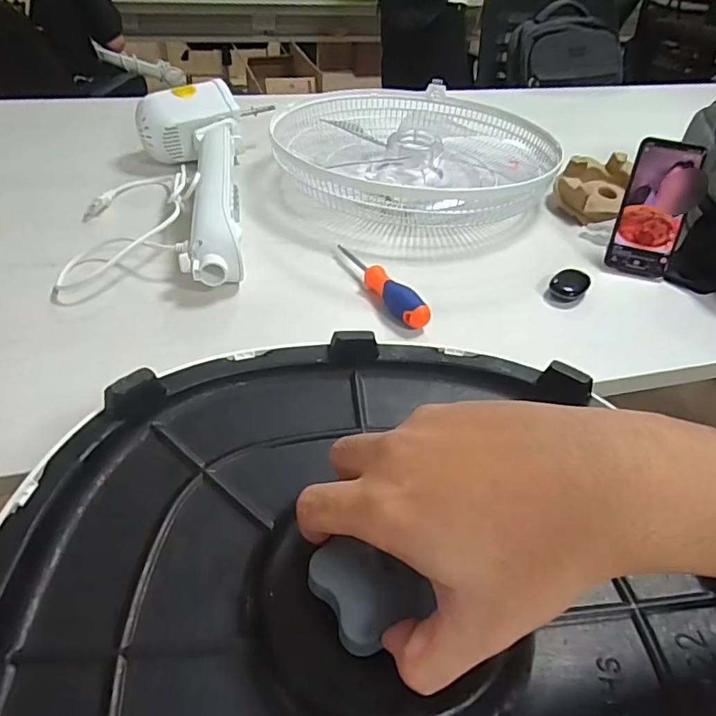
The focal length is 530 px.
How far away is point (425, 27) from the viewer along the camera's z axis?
1.996 metres

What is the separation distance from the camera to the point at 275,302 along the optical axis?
24.43 inches

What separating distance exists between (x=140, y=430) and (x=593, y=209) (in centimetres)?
70.9

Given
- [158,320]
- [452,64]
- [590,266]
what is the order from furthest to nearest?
[452,64], [590,266], [158,320]

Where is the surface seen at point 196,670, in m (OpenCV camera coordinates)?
(-0.074, 0.144, 0.245)

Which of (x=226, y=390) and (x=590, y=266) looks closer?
(x=226, y=390)

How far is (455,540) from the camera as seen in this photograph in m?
0.195

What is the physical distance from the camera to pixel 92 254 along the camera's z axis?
0.657m

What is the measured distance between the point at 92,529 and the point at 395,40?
2.223 metres

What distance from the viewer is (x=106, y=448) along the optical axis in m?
0.314

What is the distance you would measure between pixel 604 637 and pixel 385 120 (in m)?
0.936

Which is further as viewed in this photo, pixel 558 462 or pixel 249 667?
pixel 249 667

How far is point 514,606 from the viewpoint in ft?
0.627

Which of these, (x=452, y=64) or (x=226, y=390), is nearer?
(x=226, y=390)

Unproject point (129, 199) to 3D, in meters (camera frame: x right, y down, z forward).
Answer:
(-0.335, -0.231, 0.779)

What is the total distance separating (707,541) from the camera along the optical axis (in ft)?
0.562

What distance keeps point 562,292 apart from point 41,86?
1953 millimetres

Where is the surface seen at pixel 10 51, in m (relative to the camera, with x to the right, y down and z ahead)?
(-1.140, -1.006, 1.750)

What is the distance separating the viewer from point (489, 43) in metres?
1.443

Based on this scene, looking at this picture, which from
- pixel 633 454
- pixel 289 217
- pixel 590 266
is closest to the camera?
pixel 633 454

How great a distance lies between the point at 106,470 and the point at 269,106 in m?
0.808

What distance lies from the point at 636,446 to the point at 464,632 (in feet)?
0.302

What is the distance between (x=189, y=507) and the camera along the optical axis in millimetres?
306
